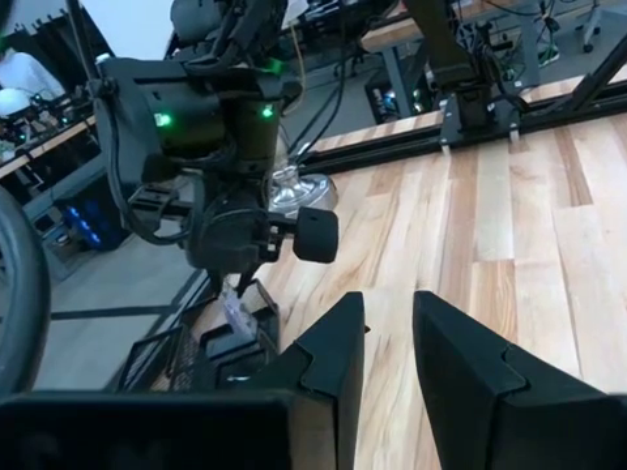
is the camera less than 1800 millimetres away from the surface at 43,163
no
depth of the surface at 238,337
In mm, please.
approximately 440 millimetres
If I'm looking through this camera, how far away is the surface at 559,197 (mm)?
approximately 482 millimetres
How far does the surface at 233,310 lie from the point of view of this shot (mm)?
approximately 436 millimetres
Which one is farther, camera-wise: the surface at 468,240 or the surface at 50,129?
the surface at 50,129
The surface at 43,163 from the surface at 238,337, distance (mm)?
approximately 3385 millimetres
What's the depth to the surface at 388,159 (mm)?
approximately 744 millimetres
